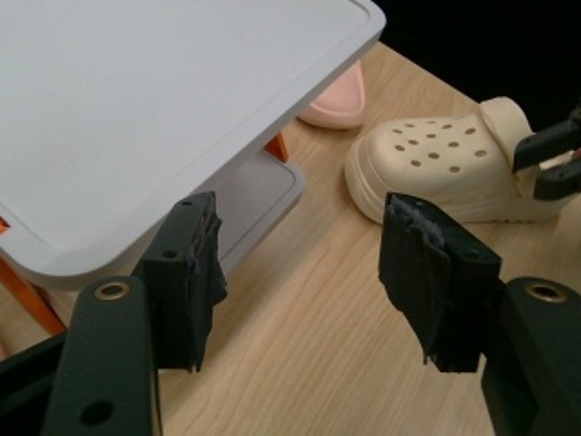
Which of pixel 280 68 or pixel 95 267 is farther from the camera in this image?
pixel 280 68

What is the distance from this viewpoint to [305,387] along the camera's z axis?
0.283 metres

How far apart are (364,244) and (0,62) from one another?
29.6 centimetres

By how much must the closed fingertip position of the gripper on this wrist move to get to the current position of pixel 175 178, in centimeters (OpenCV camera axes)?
(-4.4, -1.6, 3.0)

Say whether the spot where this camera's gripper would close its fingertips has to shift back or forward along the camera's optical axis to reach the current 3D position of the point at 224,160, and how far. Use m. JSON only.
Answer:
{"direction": "forward", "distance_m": 0.041}

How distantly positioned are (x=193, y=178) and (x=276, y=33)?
110 mm

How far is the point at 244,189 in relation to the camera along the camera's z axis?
349mm

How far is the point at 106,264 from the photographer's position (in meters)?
0.119

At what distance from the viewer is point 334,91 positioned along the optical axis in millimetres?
425

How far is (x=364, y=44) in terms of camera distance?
223 millimetres

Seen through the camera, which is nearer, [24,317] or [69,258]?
[69,258]

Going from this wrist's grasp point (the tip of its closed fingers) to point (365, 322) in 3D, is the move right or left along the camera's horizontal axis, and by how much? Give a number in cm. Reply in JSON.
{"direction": "right", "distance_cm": 5.9}

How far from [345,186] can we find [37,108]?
297 mm

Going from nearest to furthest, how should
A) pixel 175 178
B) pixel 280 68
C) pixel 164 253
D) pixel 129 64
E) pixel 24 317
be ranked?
pixel 164 253
pixel 175 178
pixel 129 64
pixel 280 68
pixel 24 317

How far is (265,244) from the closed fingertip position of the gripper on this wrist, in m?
0.228

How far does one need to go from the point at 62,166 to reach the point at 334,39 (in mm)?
159

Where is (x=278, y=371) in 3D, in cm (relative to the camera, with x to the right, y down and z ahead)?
(-0.9, 11.0, 28.3)

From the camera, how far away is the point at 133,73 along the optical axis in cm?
16.6

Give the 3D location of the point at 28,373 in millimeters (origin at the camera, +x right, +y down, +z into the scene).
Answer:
(-45, 26, 63)

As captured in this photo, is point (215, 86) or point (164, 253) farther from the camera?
point (215, 86)

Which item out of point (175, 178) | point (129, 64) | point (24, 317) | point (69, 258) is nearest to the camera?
point (69, 258)

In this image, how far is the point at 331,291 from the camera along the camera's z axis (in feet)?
1.084

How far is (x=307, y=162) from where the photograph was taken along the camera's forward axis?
15.82 inches

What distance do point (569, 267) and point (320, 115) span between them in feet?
0.970

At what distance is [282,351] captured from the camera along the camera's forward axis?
292mm

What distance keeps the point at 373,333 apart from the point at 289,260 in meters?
0.088

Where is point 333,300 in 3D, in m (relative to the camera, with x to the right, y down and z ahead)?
(0.034, 0.068, 0.326)
